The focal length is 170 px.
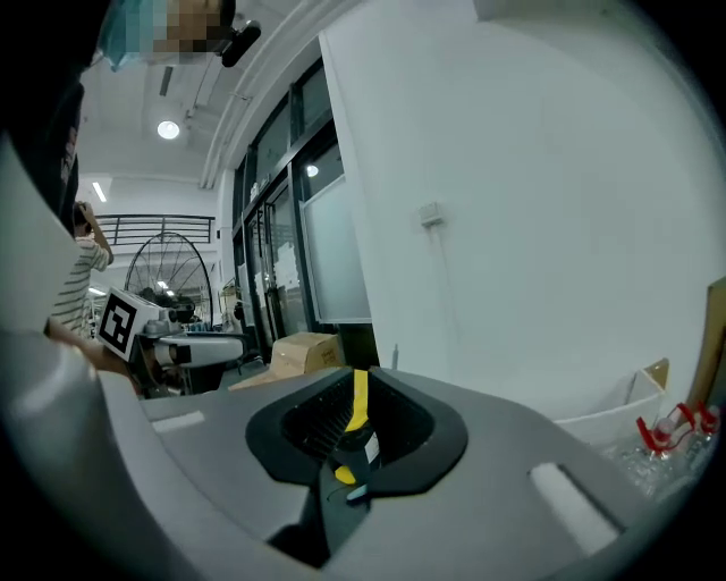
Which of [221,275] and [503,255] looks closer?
[503,255]

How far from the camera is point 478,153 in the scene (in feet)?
1.588

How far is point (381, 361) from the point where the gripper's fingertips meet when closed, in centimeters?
76.6

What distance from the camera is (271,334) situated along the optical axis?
2132mm

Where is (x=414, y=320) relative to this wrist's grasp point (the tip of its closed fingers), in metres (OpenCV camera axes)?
(0.224, 0.101, 0.598)

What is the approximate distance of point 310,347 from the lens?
98.9cm

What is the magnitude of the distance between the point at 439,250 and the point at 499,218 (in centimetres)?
24.8

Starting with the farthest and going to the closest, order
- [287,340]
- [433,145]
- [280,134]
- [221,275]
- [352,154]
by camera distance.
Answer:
[221,275]
[280,134]
[287,340]
[352,154]
[433,145]

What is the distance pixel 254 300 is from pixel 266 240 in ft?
3.532

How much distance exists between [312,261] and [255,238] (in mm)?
1500

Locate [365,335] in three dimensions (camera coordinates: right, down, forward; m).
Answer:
(0.021, 0.462, 1.521)

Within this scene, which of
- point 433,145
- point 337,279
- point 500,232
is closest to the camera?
point 500,232

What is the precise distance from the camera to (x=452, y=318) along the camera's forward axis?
24.16 inches

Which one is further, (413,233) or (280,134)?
(280,134)

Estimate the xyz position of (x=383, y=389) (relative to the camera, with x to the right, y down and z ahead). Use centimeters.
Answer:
(1.2, 6.3, 9.3)

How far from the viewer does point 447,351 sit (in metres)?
0.627

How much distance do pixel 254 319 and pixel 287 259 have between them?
140.5cm

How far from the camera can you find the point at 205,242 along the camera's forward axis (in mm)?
3496

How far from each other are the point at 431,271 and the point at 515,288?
31.2cm

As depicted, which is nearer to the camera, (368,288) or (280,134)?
(368,288)

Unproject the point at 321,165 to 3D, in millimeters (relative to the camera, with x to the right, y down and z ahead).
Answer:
(-427, -1216, 1521)

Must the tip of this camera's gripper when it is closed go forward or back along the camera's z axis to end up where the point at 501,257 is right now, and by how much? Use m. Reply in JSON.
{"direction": "forward", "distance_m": 0.387}

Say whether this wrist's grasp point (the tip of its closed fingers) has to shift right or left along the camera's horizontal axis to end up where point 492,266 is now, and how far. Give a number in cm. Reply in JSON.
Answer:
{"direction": "right", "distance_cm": 45.8}

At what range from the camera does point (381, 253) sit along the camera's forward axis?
2.539ft

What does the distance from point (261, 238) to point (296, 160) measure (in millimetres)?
1165

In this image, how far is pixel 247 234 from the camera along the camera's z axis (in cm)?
257.1

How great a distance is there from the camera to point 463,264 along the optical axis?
0.577 metres
